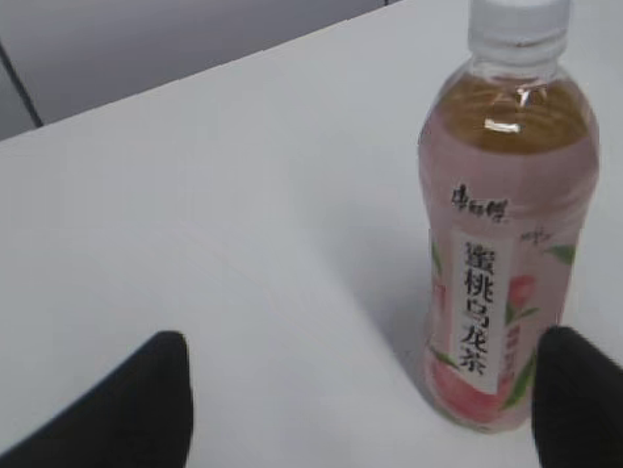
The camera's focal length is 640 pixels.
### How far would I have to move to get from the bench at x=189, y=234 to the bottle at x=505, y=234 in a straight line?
I'd say 264 mm.

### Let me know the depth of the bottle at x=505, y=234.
It's 217 mm away.

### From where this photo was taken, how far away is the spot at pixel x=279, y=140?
Roughly 498 mm from the viewpoint.

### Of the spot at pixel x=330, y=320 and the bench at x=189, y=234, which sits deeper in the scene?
the bench at x=189, y=234

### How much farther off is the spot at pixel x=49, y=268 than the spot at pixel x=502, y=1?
The spot at pixel x=49, y=268 sits 248 mm further back.

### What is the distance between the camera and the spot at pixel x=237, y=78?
About 568 mm from the camera.

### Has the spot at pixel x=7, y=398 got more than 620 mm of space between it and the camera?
no

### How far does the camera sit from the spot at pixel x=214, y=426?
Its depth is about 337 mm.

